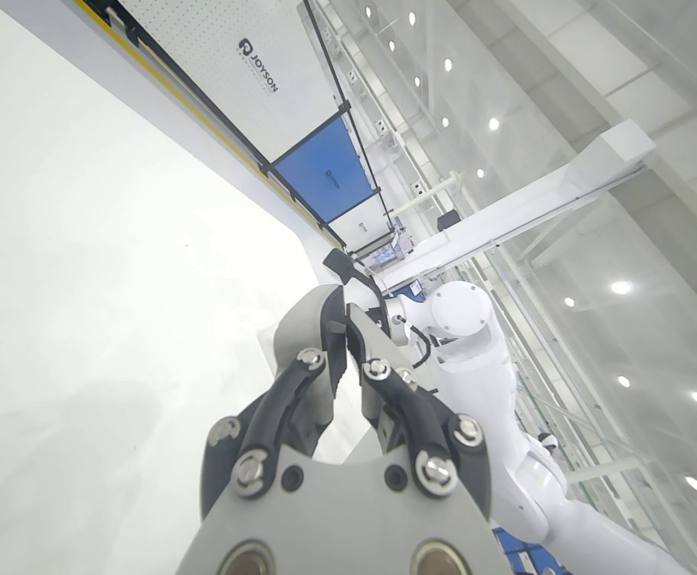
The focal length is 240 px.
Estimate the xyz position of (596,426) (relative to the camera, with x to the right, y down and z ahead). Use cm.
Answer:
(383.7, 204.4, 359.5)

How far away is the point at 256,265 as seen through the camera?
0.45 m

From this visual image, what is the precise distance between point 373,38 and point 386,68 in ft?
1.91

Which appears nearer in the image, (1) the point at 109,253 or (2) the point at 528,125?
(1) the point at 109,253

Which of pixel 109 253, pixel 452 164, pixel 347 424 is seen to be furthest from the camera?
pixel 452 164

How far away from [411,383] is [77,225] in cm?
28.3

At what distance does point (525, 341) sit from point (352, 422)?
5.08 meters

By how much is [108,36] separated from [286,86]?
2.696 feet

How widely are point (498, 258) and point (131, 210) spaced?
4869mm

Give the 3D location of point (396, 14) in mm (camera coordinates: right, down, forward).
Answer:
(916, -4341, 3838)

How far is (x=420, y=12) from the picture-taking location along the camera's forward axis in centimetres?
352.2

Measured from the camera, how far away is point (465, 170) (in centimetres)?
406.1

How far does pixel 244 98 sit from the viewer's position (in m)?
1.42

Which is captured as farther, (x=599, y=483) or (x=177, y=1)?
(x=599, y=483)

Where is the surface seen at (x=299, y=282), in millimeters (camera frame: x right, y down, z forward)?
(-98, -16, 608)

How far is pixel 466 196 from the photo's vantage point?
4111mm

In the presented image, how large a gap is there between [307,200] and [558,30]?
2.90 meters

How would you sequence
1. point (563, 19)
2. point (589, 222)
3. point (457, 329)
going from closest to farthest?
1. point (457, 329)
2. point (563, 19)
3. point (589, 222)

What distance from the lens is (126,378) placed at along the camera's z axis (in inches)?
7.54

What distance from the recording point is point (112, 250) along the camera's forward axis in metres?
0.22

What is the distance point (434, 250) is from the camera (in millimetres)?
3100

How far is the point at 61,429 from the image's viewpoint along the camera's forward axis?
15.0 cm

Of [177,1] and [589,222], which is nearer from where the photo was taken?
[177,1]
